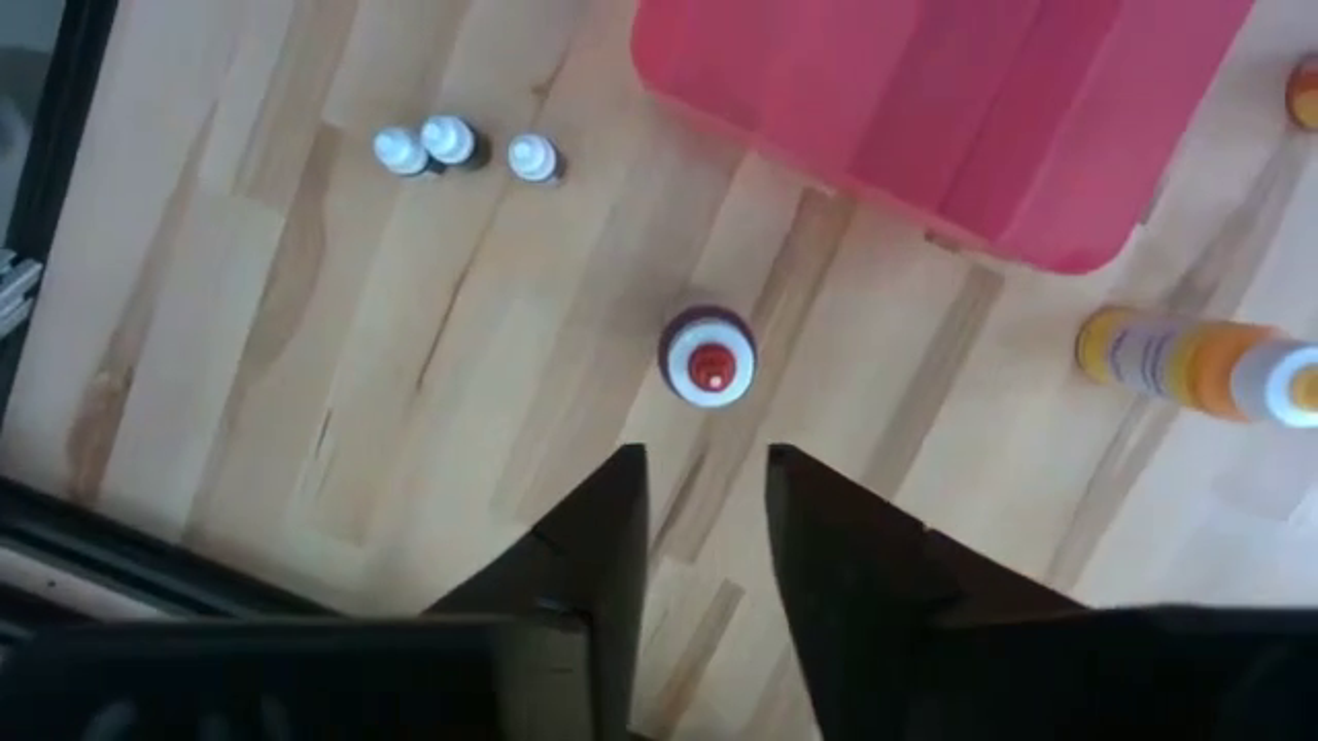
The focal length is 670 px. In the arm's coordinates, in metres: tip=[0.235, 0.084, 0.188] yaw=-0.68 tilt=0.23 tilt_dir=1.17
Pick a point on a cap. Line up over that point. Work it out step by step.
Cap: pixel (445, 132)
Where the gripper would land: (711, 390)
Error right in the image ≈ -0.100 m
Error up in the image ≈ 0.087 m
Image right, in the arm's axes = (cos(yaw), sin(yaw)) = (cos(-0.68), sin(-0.68)) = (0.778, -0.629)
Image up, in the arm's axes = (-sin(yaw), cos(yaw)) = (0.629, 0.778)
Move = error right × image right + error up × image up = -0.100 × (0.778, -0.629) + 0.087 × (0.629, 0.778) = (-0.023, 0.131) m
Goal = tip + move = (0.235, 0.084) + (-0.023, 0.131) = (0.212, 0.215) m
Distance to move = √((-0.023)² + 0.131²) = 0.133 m
Lined up before moving (within 0.02 m)? 0.133 ≥ 0.02, so no
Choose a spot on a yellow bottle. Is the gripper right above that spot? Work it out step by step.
Yellow bottle: pixel (1228, 369)
Where the gripper would land: (711, 390)
Error right in the image ≈ 0.175 m
Error up in the image ≈ 0.004 m
Image right, in the arm's axes = (cos(yaw), sin(yaw)) = (cos(-0.68), sin(-0.68)) = (0.778, -0.629)
Image up, in the arm's axes = (-sin(yaw), cos(yaw)) = (0.629, 0.778)
Move = error right × image right + error up × image up = 0.175 × (0.778, -0.629) + 0.004 × (0.629, 0.778) = (0.139, -0.107) m
Goal = tip + move = (0.235, 0.084) + (0.139, -0.107) = (0.374, -0.023) m
Distance to move = √(0.139² + (-0.107)²) = 0.175 m
Lined up (within 0.02 m)? 0.175 ≥ 0.02, so no
